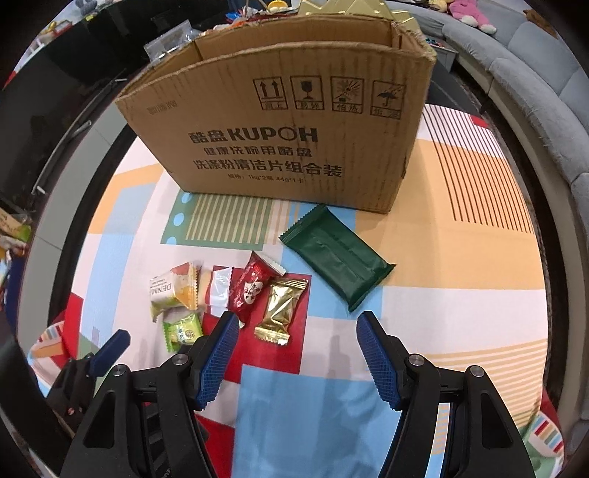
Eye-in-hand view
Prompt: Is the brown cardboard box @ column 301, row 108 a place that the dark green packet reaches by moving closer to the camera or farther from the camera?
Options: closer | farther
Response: closer

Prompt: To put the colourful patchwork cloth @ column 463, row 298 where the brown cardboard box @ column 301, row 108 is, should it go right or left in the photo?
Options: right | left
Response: left

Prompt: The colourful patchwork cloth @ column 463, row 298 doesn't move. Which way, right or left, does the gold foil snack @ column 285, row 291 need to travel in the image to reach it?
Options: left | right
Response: right

